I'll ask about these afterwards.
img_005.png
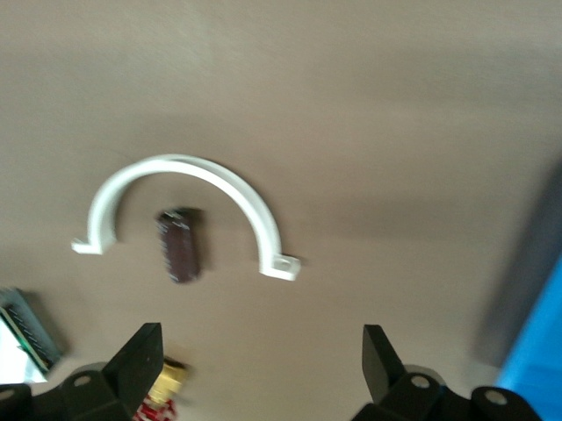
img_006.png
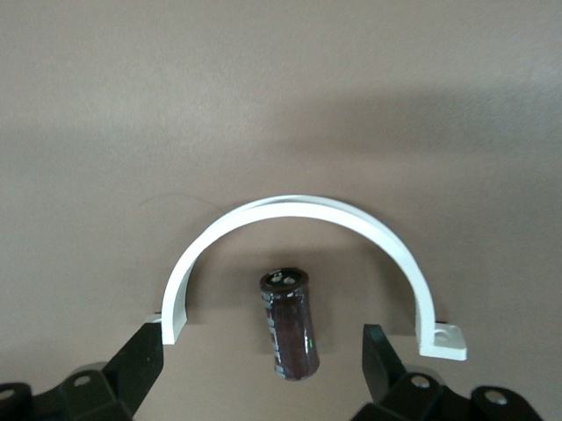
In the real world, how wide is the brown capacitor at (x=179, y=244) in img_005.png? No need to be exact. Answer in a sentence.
A grasp on the brown capacitor at (x=179, y=244) in img_005.png requires a jaw opening of about 1 inch.
